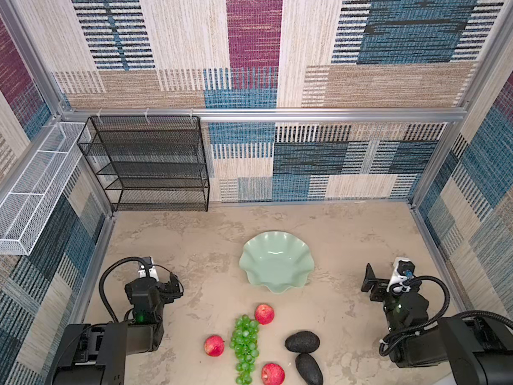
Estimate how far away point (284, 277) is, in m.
1.019
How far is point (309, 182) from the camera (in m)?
1.215
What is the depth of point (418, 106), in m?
0.979
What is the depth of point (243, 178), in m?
1.186
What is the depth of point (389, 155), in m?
1.125
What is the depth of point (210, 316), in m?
0.946
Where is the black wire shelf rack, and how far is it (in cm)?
(142, 163), 112.9 cm
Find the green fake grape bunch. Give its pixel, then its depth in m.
(245, 340), 0.851 m
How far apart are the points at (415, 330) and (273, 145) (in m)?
0.701
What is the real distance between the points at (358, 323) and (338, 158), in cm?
56.3
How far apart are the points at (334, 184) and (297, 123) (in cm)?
31.0
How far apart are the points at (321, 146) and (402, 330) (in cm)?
64.7
